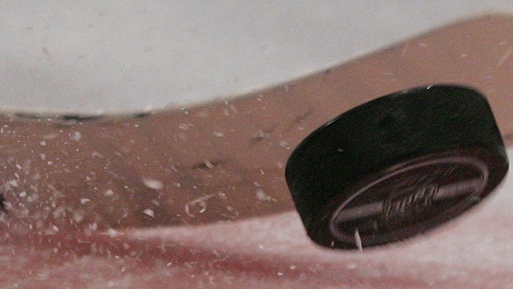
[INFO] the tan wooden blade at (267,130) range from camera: 65 cm
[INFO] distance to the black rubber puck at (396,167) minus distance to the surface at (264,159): -9 cm
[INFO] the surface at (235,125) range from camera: 65 cm
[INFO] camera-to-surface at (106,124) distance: 67 cm
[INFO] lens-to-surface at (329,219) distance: 59 cm
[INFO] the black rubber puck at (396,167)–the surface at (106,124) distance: 13 cm
